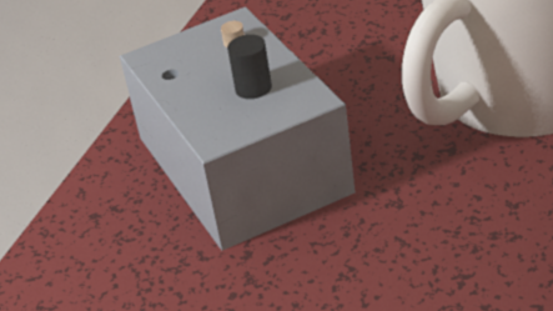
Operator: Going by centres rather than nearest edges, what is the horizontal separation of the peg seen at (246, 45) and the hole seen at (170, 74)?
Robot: 4 centimetres
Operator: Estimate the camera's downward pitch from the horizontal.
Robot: 38 degrees
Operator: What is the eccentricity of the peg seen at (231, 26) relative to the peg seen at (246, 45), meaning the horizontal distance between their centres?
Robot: 3 centimetres
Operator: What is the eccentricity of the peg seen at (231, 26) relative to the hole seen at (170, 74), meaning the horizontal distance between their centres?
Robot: 3 centimetres
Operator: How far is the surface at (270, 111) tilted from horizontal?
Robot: 0 degrees
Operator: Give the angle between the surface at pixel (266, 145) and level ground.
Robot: 89 degrees
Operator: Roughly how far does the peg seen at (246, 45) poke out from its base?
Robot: 2 centimetres
